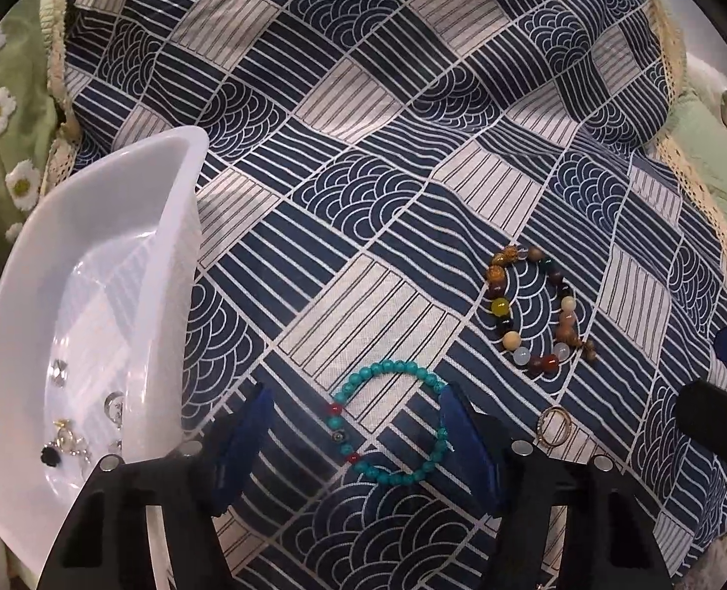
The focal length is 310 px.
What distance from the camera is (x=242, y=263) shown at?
0.594ft

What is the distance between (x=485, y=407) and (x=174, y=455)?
136 mm

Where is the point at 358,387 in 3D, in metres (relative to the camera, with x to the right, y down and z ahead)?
(-0.002, 0.045, 0.144)

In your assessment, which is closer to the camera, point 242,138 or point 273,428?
point 273,428

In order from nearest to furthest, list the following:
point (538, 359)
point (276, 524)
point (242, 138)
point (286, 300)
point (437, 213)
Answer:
point (276, 524) < point (538, 359) < point (286, 300) < point (437, 213) < point (242, 138)

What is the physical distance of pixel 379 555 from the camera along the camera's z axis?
0.11 m

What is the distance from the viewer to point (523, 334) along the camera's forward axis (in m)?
0.15

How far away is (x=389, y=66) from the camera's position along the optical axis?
0.22m

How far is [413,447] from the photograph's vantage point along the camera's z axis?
13.1cm

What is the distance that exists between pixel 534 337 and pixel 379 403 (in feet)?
0.31

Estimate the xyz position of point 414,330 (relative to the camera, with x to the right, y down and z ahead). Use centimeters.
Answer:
(2.6, 1.8, 15.7)

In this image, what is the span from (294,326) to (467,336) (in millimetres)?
92

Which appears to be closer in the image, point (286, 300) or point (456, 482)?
point (456, 482)

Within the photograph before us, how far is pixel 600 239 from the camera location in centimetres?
18.5

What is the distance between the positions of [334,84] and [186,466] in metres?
0.29

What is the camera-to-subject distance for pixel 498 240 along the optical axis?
183mm

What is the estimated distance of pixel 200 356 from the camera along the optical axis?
0.506 feet

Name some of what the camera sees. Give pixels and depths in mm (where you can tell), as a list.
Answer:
- blue patterned cloth [404,179]: 208 mm
- gold ring [556,425]
- mixed-bead bracelet [536,310]
- turquoise bracelet [388,423]
- white tray [102,258]: 190 mm
